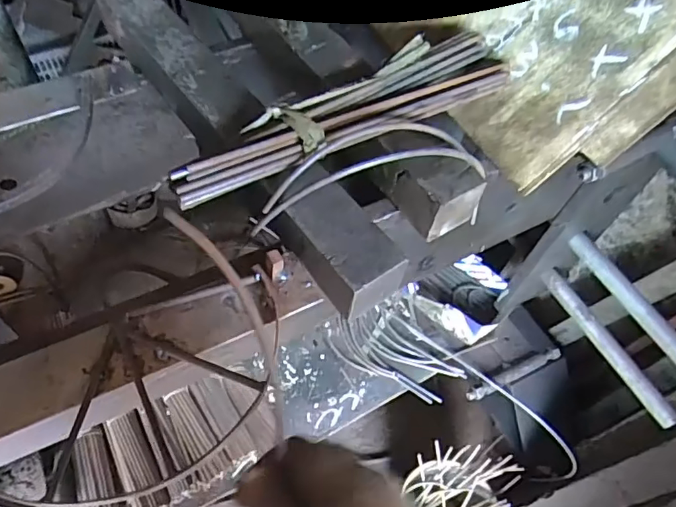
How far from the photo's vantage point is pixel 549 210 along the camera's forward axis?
672 millimetres

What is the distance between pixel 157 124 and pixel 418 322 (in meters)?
0.61

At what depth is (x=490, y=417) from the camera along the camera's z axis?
1.20 m

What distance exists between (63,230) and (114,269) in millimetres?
181

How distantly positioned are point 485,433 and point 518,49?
0.94 metres

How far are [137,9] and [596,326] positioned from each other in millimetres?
700

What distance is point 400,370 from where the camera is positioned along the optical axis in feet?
3.14

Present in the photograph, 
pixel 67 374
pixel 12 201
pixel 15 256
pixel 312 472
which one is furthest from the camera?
pixel 15 256

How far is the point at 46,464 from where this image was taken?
2.414 feet

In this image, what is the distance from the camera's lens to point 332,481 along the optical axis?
0.837 feet

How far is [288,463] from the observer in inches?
10.38

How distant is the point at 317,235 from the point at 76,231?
4.393 feet

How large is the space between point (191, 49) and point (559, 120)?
0.33 m

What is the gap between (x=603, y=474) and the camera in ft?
3.00

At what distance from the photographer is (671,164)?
556mm

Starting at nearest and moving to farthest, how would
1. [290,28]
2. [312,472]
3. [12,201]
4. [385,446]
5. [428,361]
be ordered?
[312,472]
[12,201]
[290,28]
[428,361]
[385,446]

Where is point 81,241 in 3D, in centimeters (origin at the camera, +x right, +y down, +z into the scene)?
(-73.7, -3.3, 147.9)

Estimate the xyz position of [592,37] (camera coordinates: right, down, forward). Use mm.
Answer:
(211, -179, 452)

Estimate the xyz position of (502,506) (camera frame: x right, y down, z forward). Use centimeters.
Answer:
(30.6, 47.0, 100.5)

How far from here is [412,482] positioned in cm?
106.7

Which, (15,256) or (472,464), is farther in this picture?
(15,256)

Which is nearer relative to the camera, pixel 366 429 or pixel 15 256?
pixel 366 429

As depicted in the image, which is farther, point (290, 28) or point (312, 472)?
point (290, 28)
